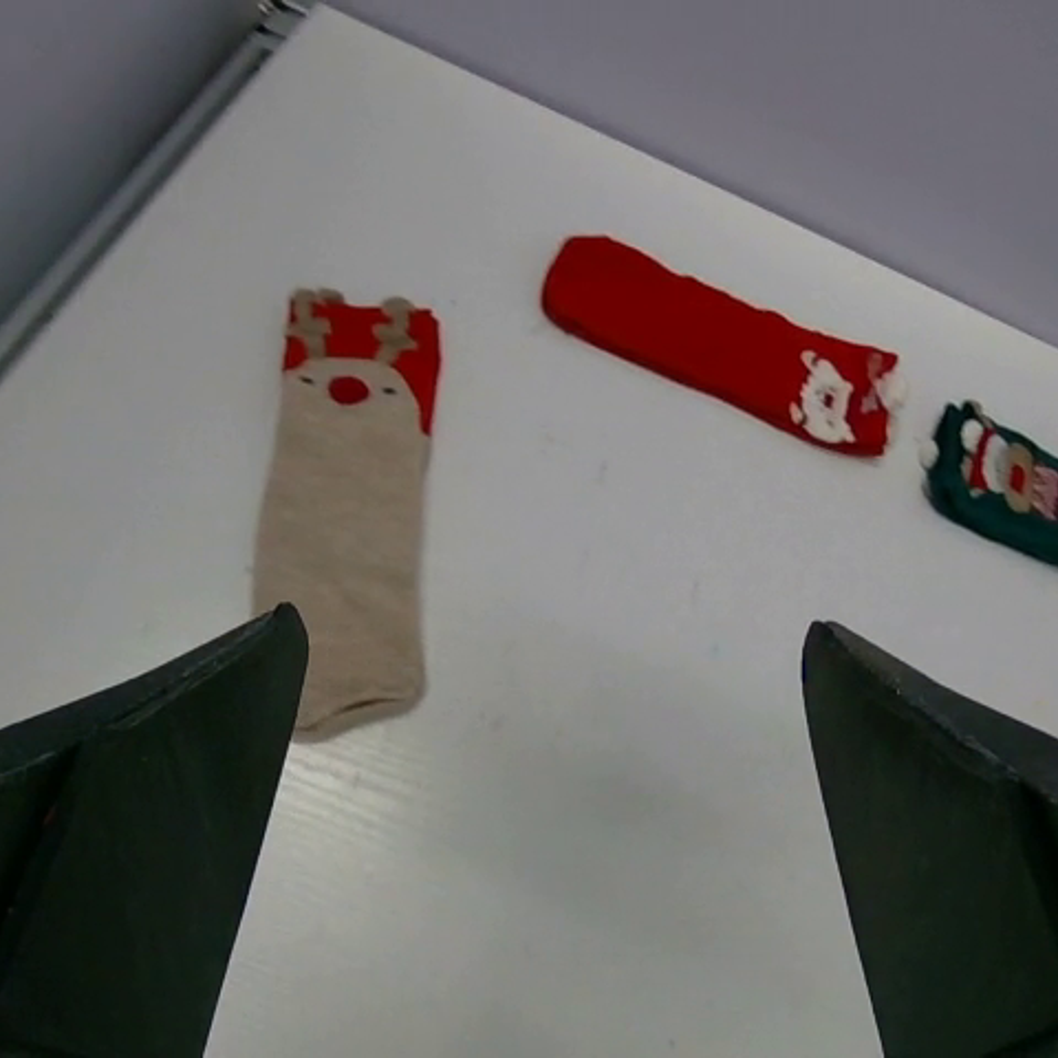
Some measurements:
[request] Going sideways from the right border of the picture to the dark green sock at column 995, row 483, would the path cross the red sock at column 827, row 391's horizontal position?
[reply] no
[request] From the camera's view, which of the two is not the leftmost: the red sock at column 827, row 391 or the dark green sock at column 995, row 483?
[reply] the dark green sock
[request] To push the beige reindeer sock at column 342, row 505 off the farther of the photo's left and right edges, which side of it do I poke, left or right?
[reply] left
